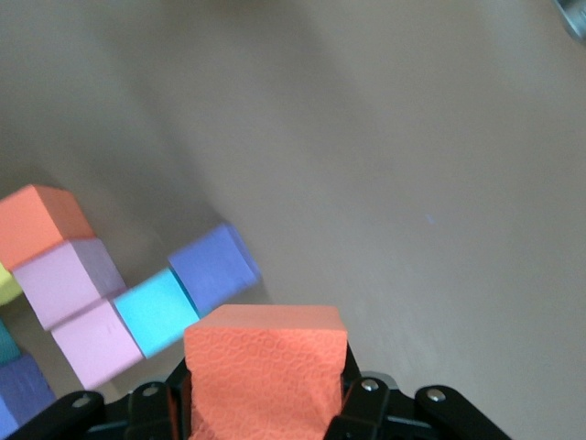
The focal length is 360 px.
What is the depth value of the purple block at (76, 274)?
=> about 32.4 cm
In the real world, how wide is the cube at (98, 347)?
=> about 5.9 cm
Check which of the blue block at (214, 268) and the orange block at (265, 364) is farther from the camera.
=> the blue block
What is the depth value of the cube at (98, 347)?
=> about 32.4 cm
